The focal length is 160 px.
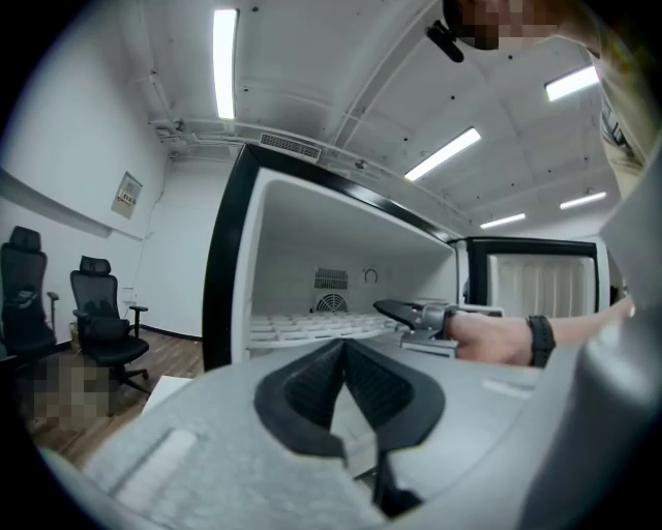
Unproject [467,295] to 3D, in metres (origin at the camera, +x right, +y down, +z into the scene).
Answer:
(0.267, 0.064, 0.259)

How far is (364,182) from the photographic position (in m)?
2.960

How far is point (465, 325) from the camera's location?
119 millimetres

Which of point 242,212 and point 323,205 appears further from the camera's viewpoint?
point 323,205

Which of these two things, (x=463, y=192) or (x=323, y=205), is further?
(x=463, y=192)

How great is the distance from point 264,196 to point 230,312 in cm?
9.7

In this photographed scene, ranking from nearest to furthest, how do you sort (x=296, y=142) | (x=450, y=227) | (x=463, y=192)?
(x=296, y=142) → (x=463, y=192) → (x=450, y=227)

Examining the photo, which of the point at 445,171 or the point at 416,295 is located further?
the point at 445,171

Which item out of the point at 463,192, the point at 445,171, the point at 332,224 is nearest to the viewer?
the point at 332,224

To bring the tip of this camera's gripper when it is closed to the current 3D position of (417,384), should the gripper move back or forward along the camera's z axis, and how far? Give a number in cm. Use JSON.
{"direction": "back", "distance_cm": 6.0}

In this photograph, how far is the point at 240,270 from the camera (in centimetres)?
10.3

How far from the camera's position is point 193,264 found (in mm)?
1971

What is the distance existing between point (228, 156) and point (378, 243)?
3323mm

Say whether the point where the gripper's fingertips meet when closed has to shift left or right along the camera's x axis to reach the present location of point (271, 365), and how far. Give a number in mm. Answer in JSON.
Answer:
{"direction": "left", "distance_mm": 40}

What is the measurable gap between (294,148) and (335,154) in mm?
790

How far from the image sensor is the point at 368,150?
250.3cm

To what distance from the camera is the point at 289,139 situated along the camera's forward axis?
177.2 centimetres

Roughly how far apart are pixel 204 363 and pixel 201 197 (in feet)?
10.273

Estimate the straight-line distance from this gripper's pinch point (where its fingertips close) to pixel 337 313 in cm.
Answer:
24.9

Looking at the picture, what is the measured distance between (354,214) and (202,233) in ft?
9.448

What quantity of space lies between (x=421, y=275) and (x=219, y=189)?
3.101m

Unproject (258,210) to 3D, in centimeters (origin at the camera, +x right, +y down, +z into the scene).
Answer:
(-6.2, -4.3, 11.5)

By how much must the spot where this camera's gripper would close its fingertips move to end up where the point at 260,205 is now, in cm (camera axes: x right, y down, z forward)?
(-7.0, -10.2, 0.8)

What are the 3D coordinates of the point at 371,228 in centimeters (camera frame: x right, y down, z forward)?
(5.0, -4.9, 21.0)

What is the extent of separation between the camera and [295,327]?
0.215 m

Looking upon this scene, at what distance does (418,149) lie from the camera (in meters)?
2.288

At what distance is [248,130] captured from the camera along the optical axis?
177.7 centimetres
